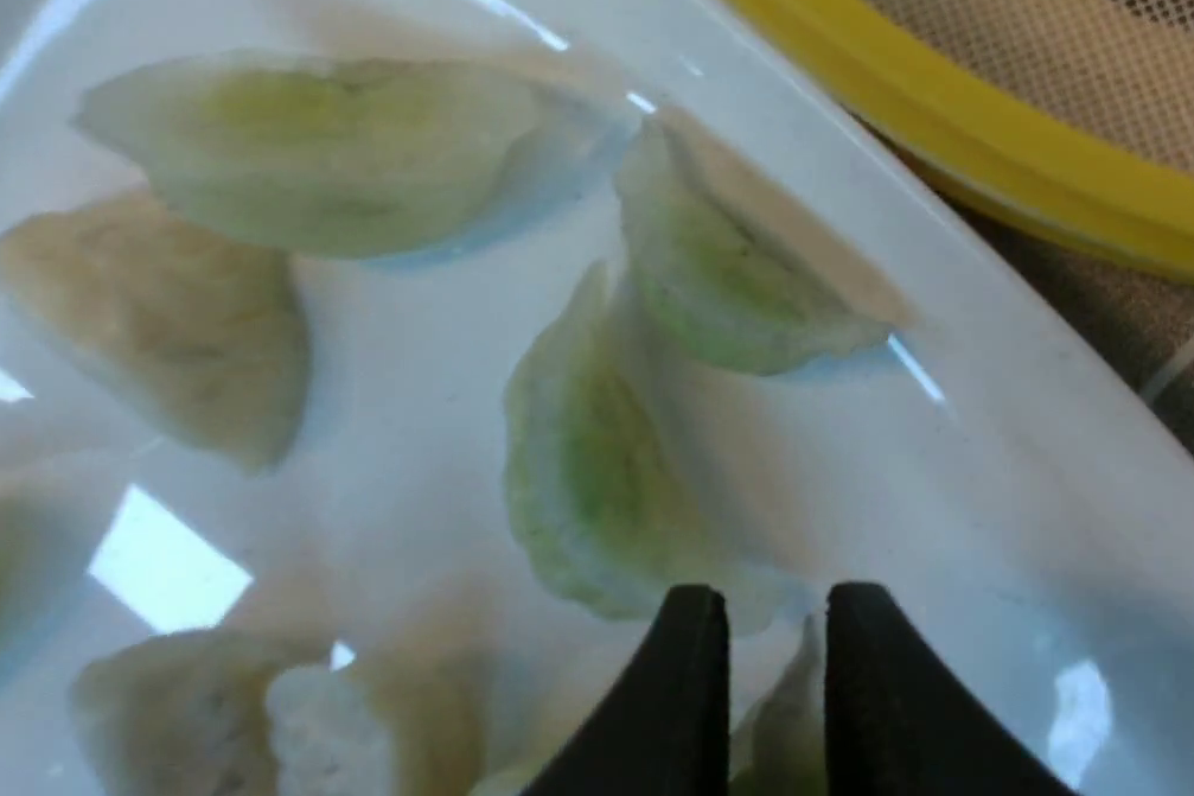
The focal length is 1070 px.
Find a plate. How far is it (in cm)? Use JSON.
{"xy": [951, 467], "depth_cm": 16.9}
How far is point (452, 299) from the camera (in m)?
0.18
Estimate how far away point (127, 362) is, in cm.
16.9
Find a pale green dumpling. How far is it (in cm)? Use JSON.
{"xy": [324, 157], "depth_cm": 17.1}
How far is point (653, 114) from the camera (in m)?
0.17
